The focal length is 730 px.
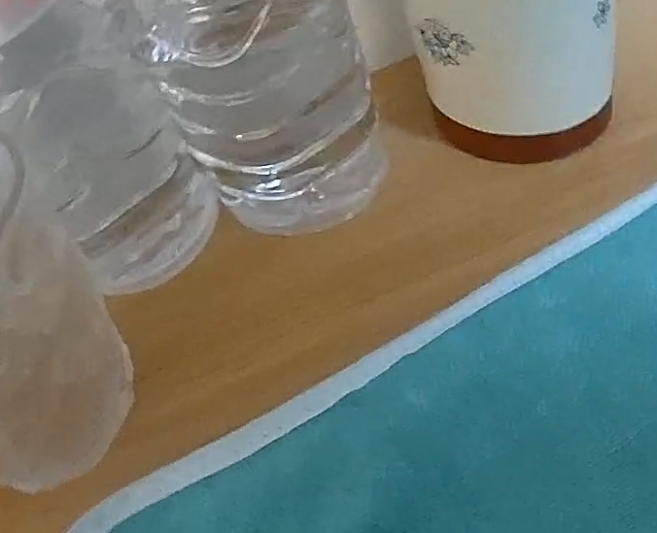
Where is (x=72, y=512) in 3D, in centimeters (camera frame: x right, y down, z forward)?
(-7.0, 6.6, 18.0)

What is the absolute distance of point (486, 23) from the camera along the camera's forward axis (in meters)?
0.191

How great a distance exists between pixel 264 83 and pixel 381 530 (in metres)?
0.123

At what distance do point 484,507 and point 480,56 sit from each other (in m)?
0.124

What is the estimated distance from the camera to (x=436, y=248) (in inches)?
8.14

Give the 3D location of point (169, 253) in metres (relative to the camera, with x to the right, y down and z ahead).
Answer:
(-0.049, -0.004, 0.220)

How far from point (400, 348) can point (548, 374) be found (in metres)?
0.039

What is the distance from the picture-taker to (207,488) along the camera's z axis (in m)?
0.173

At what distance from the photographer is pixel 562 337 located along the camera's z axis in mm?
174

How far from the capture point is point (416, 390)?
177 mm

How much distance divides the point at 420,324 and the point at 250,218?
68mm

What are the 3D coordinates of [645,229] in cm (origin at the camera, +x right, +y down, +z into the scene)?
(8.9, -1.3, 19.0)

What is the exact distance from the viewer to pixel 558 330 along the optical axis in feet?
0.577

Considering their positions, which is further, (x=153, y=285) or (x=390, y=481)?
(x=153, y=285)

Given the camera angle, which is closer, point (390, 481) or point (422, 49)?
point (390, 481)

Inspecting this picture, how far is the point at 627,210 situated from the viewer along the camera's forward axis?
19.6 centimetres

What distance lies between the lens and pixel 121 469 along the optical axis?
7.27 inches

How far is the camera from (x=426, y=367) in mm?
180

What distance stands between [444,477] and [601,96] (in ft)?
0.424
